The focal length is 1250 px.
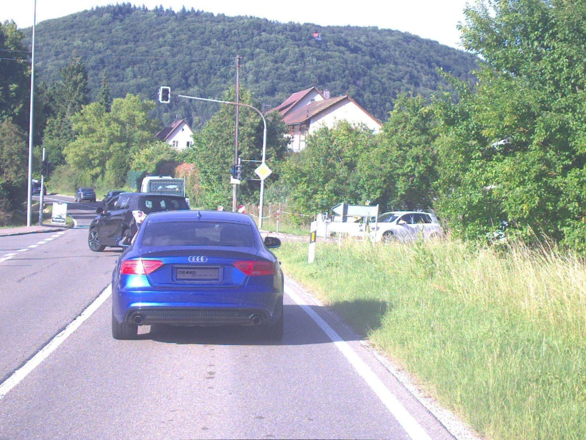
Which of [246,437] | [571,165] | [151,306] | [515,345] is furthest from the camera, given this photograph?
[571,165]

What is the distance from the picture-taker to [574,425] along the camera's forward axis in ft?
26.4

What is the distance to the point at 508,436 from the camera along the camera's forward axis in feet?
26.4

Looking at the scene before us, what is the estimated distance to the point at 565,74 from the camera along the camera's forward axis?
2377 centimetres

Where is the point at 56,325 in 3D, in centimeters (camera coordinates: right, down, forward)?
(-278, 123, 1467)

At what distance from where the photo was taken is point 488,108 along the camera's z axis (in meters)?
23.5

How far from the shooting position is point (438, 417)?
29.3 feet

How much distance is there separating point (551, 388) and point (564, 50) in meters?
15.7

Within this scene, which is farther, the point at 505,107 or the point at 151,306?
the point at 505,107

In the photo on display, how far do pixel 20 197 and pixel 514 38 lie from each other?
54.0 m

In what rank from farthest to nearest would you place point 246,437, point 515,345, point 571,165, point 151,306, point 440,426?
point 571,165 > point 151,306 > point 515,345 > point 440,426 > point 246,437

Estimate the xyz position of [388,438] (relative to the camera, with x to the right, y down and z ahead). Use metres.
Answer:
(0.62, 1.40, 8.12)

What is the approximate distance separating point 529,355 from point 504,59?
1396 centimetres

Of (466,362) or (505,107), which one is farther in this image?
(505,107)

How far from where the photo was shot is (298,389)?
1012 cm

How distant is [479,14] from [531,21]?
1.02 m

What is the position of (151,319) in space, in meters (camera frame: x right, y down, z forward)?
(-1.41, 0.98, 12.47)

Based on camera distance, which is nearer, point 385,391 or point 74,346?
point 385,391

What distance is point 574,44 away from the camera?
73.3 feet

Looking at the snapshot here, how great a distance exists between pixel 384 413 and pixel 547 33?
609 inches

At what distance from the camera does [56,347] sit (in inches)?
498

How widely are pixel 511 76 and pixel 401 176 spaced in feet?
95.2

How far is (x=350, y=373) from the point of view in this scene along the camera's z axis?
36.4 ft
